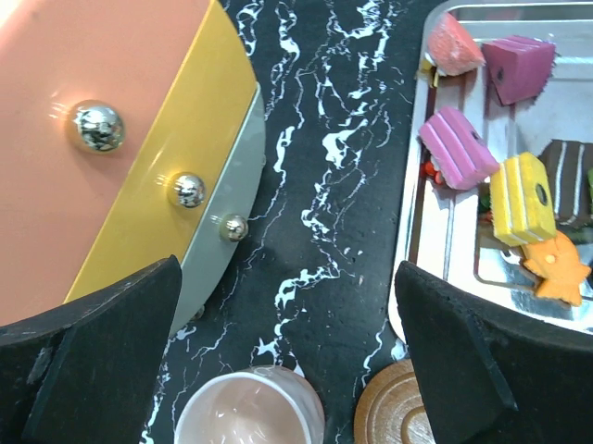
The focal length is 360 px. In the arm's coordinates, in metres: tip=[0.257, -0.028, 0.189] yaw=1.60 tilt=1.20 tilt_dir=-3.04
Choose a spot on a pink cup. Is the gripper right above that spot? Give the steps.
Pink cup: pixel (266, 404)
Spot straight below the gripper: (328, 310)
Error right in the image ≈ -0.052 m
Error up in the image ≈ -0.076 m
Image right, in the arm's axes = (cos(yaw), sin(yaw)) = (cos(1.60), sin(1.60)) = (-0.029, 1.000)
Image up, in the arm's axes = (-sin(yaw), cos(yaw)) = (-1.000, -0.029)
Move = error right × image right + error up × image up = -0.052 × (-0.029, 1.000) + (-0.076) × (-1.000, -0.029) = (0.078, -0.050) m
Target = tip + move = (0.257, -0.028) + (0.078, -0.050) = (0.335, -0.078) m
Length of the move = √(0.078² + (-0.050)²) = 0.093 m
Lined up (within 0.02 m)? 0.093 ≥ 0.02, so no
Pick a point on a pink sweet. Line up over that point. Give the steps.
Pink sweet: pixel (460, 152)
Spot straight below the gripper: (328, 310)
Error right in the image ≈ 0.113 m
Error up in the image ≈ 0.118 m
Image right, in the arm's axes = (cos(yaw), sin(yaw)) = (cos(1.60), sin(1.60)) = (-0.029, 1.000)
Image up, in the arm's axes = (-sin(yaw), cos(yaw)) = (-1.000, -0.029)
Move = error right × image right + error up × image up = 0.113 × (-0.029, 1.000) + 0.118 × (-1.000, -0.029) = (-0.121, 0.110) m
Target = tip + move = (0.257, -0.028) + (-0.121, 0.110) = (0.136, 0.082) m
Length of the move = √((-0.121)² + 0.110²) = 0.164 m
Lined up before the move (within 0.02 m)? 0.164 ≥ 0.02, so no
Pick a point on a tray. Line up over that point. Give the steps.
Tray: pixel (441, 238)
Spot straight below the gripper: (328, 310)
Error right in the image ≈ 0.099 m
Error up in the image ≈ 0.058 m
Image right, in the arm's axes = (cos(yaw), sin(yaw)) = (cos(1.60), sin(1.60)) = (-0.029, 1.000)
Image up, in the arm's axes = (-sin(yaw), cos(yaw)) = (-1.000, -0.029)
Move = error right × image right + error up × image up = 0.099 × (-0.029, 1.000) + 0.058 × (-1.000, -0.029) = (-0.061, 0.097) m
Target = tip + move = (0.257, -0.028) + (-0.061, 0.097) = (0.196, 0.069) m
Length of the move = √((-0.061)² + 0.097²) = 0.115 m
Lined up before the move (within 0.02 m)? 0.115 ≥ 0.02, so no
